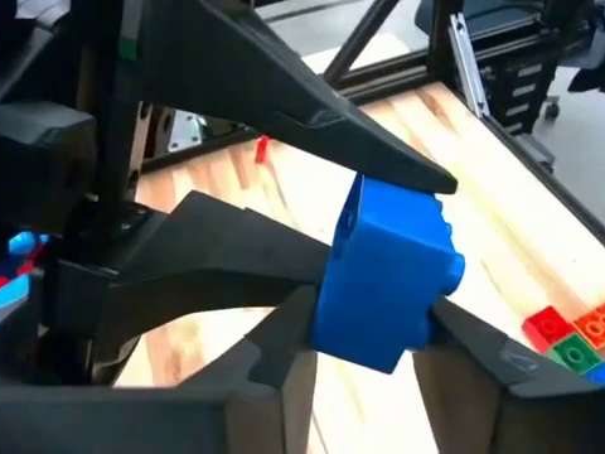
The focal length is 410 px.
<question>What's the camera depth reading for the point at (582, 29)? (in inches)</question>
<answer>approximately 26.8 inches</answer>
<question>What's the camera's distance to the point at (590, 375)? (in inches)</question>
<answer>approximately 13.4 inches</answer>
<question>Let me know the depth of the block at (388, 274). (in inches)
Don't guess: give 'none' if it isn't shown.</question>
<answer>approximately 3.0 inches</answer>
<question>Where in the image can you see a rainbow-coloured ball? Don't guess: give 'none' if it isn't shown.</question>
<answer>none</answer>
